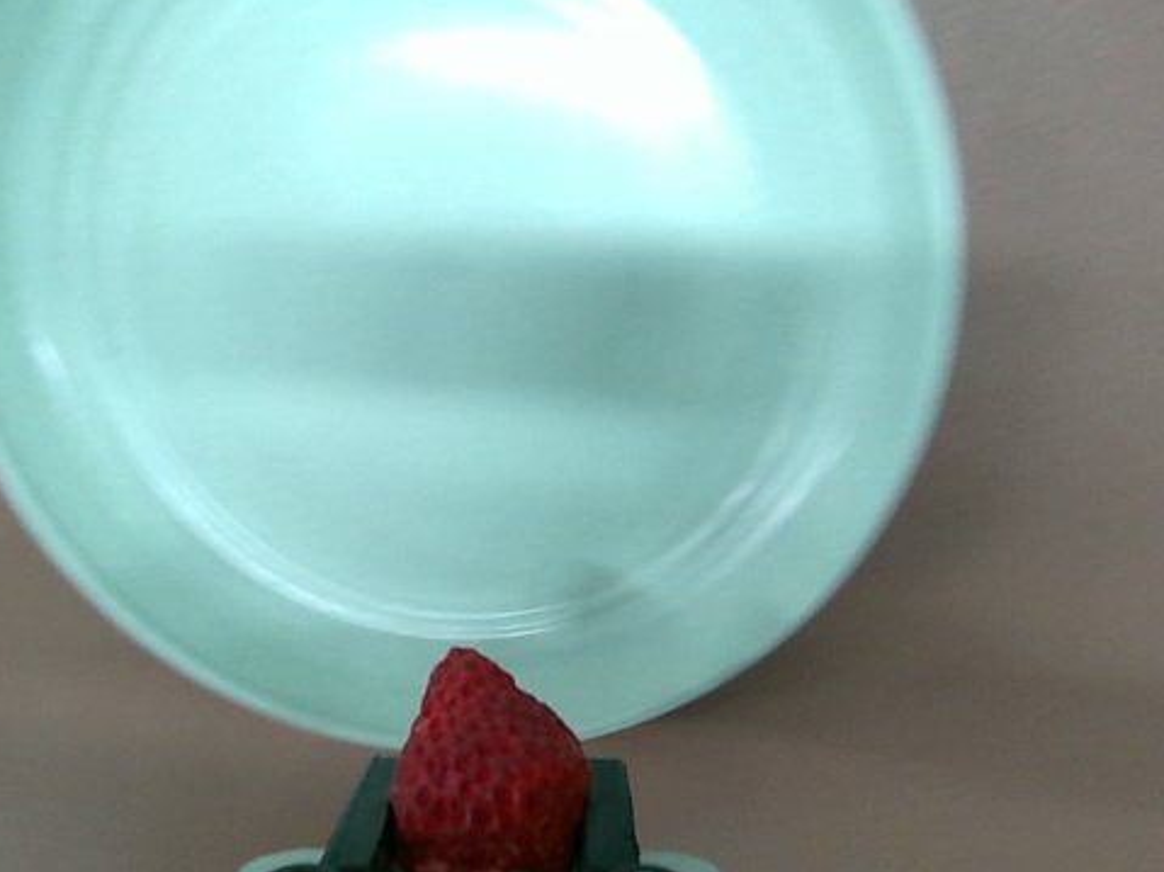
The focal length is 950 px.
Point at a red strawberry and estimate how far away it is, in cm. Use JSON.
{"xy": [489, 776], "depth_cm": 13.3}
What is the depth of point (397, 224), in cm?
19.7
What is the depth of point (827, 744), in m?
0.226
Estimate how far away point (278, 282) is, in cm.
20.2
